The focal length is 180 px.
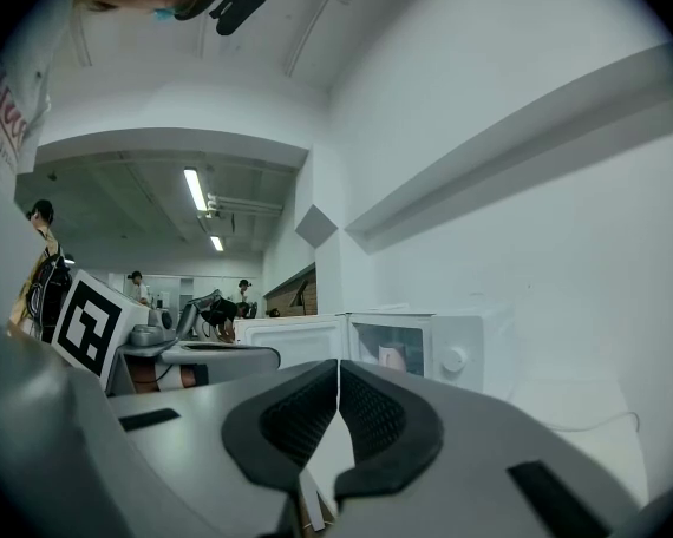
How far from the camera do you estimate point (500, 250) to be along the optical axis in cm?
44.6

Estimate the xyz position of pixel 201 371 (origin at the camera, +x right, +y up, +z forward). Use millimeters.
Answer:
(-102, -76, 105)

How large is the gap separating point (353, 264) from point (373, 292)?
19.7 cm

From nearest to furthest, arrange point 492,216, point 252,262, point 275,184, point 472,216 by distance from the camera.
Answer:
point 492,216, point 472,216, point 275,184, point 252,262

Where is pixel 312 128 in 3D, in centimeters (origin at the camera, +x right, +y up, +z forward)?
(-20.3, 114.1, 122.9)

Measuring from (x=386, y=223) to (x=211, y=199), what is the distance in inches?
121.89

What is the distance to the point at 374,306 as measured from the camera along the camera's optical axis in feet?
3.27

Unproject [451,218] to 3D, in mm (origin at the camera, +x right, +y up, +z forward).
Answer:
(446, 199, 608)

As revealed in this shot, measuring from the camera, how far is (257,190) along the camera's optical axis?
3.09 meters

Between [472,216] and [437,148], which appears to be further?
[472,216]

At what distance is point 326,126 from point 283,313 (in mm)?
3009

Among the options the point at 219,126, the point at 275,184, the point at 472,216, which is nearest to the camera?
the point at 472,216

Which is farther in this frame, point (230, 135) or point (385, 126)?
point (230, 135)

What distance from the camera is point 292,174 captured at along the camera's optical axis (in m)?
2.71

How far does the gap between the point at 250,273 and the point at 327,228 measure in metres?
5.15

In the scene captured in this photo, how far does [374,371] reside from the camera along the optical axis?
0.306ft

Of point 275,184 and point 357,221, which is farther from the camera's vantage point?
point 275,184

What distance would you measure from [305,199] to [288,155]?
0.42 metres

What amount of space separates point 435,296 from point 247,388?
29.47 inches

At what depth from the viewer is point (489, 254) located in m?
0.48

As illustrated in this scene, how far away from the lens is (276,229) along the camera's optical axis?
3615 millimetres

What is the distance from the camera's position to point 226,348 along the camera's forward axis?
5.43 inches

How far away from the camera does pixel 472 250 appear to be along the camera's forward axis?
53.2 cm
